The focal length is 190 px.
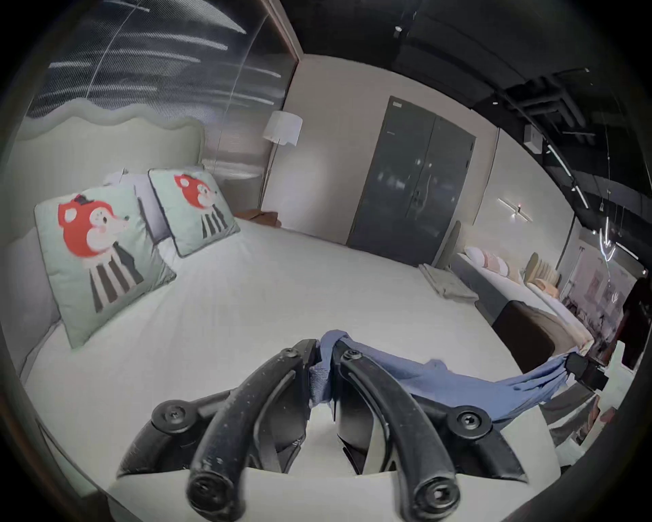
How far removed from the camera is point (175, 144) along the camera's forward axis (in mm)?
757

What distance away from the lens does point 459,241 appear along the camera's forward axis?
2.41 m

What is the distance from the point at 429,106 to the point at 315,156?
1.84m

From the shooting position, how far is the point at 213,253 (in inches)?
27.88

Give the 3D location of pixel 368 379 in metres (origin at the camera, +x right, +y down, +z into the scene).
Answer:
(0.017, 0.048, 0.068)

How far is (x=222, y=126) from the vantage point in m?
1.19

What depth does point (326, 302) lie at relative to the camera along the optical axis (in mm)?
634

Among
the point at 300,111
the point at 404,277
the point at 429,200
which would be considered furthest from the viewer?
the point at 429,200

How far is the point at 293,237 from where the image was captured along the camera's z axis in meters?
1.10

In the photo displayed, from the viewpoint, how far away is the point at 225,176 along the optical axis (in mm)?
1535

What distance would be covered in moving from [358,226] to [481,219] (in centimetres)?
207.0

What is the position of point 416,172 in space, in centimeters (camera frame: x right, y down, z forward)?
(125.4, -122.6, 232.2)

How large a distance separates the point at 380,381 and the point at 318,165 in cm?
268.7

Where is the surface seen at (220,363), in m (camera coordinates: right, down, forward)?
(-0.223, 0.217, 0.329)

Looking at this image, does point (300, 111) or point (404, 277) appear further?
point (300, 111)

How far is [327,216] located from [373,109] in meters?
1.67

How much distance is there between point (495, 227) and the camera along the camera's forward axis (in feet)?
7.96

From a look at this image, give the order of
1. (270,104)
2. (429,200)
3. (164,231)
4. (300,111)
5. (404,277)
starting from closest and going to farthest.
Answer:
1. (164,231)
2. (404,277)
3. (270,104)
4. (300,111)
5. (429,200)

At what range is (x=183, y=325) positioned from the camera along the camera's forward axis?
0.37 metres

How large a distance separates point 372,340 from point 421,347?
178 mm

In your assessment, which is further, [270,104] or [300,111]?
[300,111]

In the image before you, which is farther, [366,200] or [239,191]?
[366,200]

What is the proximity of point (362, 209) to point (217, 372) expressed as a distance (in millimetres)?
2585
